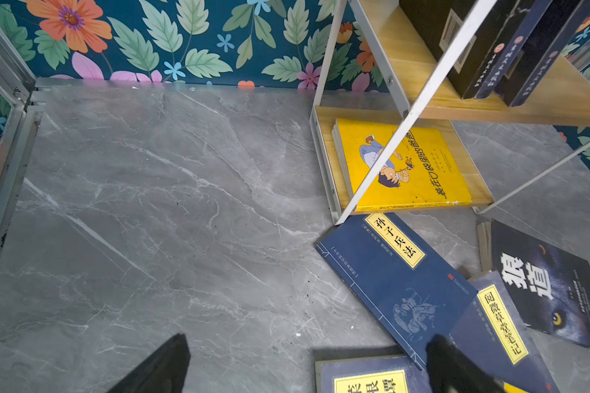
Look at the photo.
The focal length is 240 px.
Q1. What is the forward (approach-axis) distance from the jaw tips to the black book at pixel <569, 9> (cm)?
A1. 14.5 cm more.

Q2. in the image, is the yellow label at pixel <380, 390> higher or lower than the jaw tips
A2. The yellow label at pixel <380, 390> is lower in the image.

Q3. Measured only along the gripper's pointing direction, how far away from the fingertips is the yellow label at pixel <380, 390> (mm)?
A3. About 97 mm.

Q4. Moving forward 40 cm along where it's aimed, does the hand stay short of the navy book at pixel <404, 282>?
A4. No.

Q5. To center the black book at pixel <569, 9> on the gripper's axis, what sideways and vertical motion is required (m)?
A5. To line the gripper up with the black book at pixel <569, 9> in its own frame, it should move 0.177 m right and 0.126 m up.

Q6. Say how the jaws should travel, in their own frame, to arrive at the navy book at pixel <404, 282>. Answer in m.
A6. Measured from the fingertips in the tool frame, the navy book at pixel <404, 282> lies 0.127 m right, 0.146 m down and 0.192 m forward.

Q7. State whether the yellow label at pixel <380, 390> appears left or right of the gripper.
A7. That's right.

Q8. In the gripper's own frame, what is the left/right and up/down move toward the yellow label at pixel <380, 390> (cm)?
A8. The gripper should go 7.8 cm right and 20.8 cm down.

